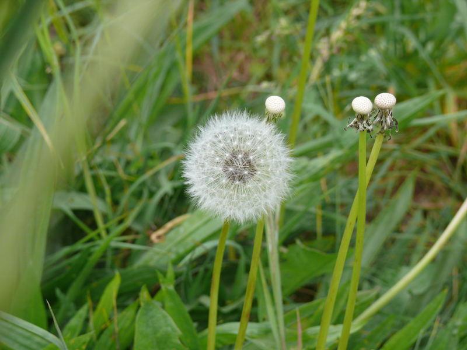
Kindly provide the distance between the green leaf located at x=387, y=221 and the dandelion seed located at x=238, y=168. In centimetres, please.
15.6 cm.
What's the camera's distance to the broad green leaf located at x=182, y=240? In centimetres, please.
34.4 cm.
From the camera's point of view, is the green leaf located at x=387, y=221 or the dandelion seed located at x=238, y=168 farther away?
The green leaf.
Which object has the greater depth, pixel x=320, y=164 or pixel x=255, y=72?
Pixel x=255, y=72.
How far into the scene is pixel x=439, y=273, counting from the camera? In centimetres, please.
37.3 cm.
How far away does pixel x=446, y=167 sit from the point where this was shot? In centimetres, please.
44.7 cm.
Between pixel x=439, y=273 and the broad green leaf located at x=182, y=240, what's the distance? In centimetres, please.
14.5 cm.
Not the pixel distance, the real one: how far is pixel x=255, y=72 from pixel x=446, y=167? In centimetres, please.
15.6 cm.
